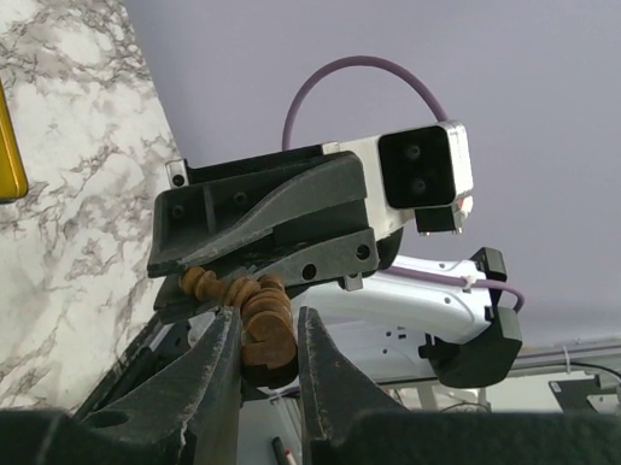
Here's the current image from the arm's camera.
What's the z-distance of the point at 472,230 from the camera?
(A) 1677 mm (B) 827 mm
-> B
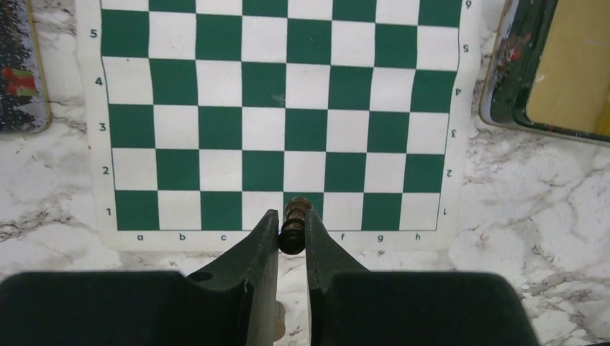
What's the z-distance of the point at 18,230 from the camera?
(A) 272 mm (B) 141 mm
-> A
